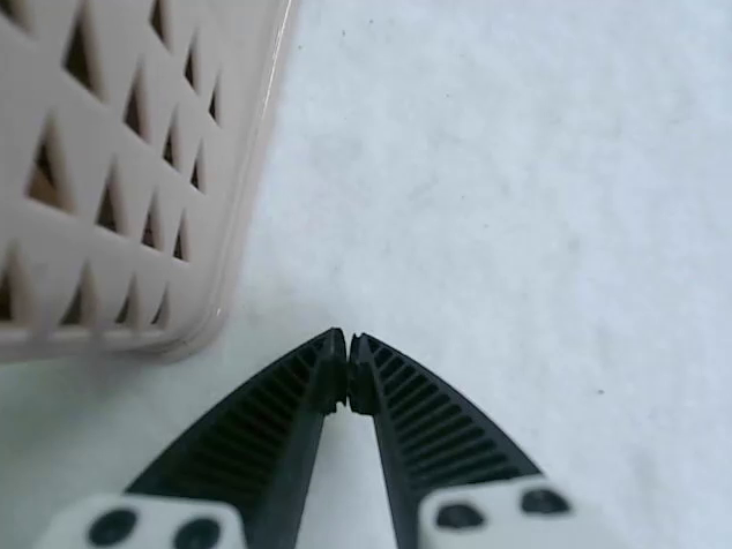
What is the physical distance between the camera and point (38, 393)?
13.2 cm

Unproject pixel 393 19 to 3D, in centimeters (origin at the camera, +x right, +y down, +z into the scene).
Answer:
(0.7, -7.0, 14.3)

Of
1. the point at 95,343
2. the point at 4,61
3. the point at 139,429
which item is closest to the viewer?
the point at 4,61

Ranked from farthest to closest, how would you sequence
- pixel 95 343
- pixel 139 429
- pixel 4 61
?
1. pixel 139 429
2. pixel 95 343
3. pixel 4 61

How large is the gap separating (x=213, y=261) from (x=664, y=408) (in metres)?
0.12

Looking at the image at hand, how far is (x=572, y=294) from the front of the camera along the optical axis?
13.6cm

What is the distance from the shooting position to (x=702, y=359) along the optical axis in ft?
0.44

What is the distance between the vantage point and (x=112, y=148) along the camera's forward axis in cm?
7.3

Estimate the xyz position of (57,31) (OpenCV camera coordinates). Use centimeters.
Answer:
(-3.4, -2.7, 5.8)

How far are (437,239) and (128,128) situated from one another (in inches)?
3.22

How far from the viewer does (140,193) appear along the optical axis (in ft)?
0.27

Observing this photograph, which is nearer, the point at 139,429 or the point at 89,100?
the point at 89,100

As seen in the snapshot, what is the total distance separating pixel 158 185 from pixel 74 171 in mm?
21

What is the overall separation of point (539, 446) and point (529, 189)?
67 millimetres

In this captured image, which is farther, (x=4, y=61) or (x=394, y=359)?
(x=394, y=359)

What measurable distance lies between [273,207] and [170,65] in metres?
0.06

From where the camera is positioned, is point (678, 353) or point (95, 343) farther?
point (678, 353)

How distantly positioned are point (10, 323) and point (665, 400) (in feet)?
0.47

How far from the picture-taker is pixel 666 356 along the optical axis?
5.32 inches

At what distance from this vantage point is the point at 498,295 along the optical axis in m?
0.14

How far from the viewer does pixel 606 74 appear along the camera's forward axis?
0.470ft

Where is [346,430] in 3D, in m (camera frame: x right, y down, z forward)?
(-0.005, 0.040, 0.133)

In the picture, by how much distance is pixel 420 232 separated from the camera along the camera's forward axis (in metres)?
0.14
